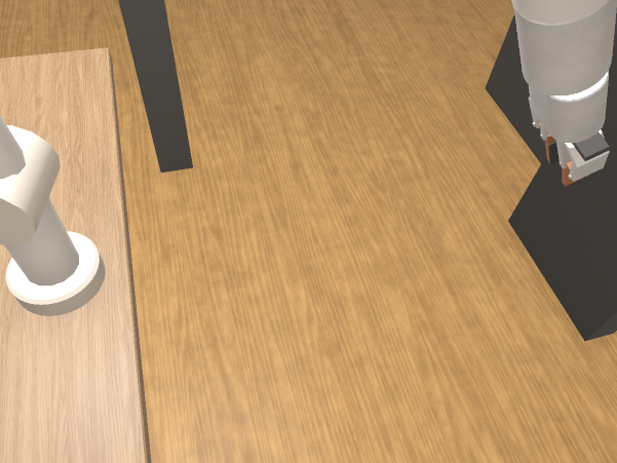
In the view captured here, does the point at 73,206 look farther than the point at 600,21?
Yes

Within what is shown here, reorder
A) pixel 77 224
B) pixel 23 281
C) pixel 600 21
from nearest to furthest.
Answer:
pixel 600 21 → pixel 23 281 → pixel 77 224

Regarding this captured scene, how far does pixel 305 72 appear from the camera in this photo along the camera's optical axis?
7.614 feet

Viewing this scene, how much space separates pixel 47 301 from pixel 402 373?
112.0 centimetres

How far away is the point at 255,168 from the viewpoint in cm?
194.5

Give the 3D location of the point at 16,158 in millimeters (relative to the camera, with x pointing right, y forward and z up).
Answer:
(-262, 470, 66)

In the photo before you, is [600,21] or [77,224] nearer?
[600,21]

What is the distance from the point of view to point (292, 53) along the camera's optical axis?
7.871 feet

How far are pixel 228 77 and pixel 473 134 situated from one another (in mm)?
1076

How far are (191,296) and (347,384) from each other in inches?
21.45

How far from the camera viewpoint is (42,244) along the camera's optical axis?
0.54 m

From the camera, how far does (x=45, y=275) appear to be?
1.885 feet

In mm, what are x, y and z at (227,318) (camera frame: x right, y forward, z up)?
(-244, 1564, -263)

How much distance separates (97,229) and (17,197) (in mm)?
223

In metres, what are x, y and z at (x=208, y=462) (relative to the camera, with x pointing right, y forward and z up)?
(-0.253, 1.318, -0.587)

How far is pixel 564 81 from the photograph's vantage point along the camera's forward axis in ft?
1.12

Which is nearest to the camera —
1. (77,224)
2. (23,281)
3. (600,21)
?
(600,21)

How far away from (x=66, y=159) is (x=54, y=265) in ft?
0.81

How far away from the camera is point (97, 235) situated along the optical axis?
0.68 meters

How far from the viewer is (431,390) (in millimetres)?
1464

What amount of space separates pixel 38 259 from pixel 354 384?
3.543ft

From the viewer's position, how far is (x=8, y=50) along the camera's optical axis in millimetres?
2289
